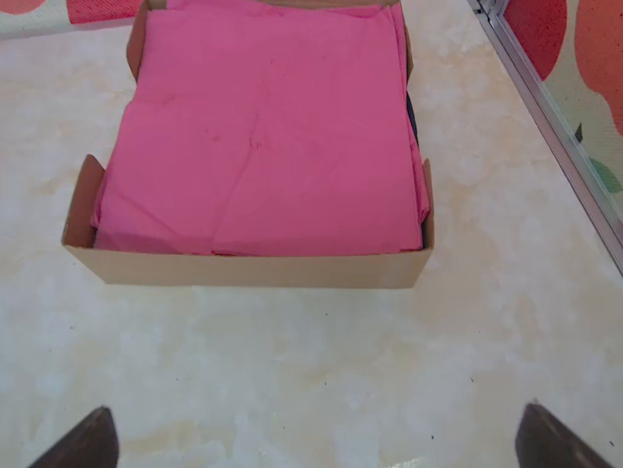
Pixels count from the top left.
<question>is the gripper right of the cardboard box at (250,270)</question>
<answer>Yes.</answer>
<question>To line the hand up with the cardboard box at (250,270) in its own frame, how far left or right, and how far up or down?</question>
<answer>3.5 centimetres to the left and 5.7 centimetres down.</answer>
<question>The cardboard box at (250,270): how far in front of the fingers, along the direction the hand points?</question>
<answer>Roughly 13.3 centimetres.</answer>
